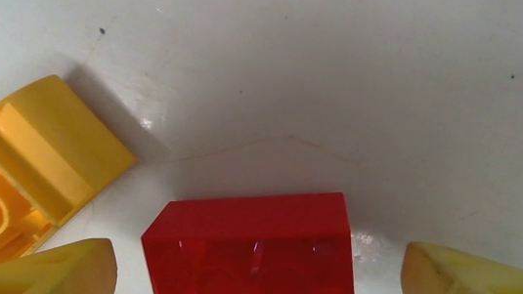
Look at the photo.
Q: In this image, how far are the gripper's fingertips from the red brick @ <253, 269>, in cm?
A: 0.6
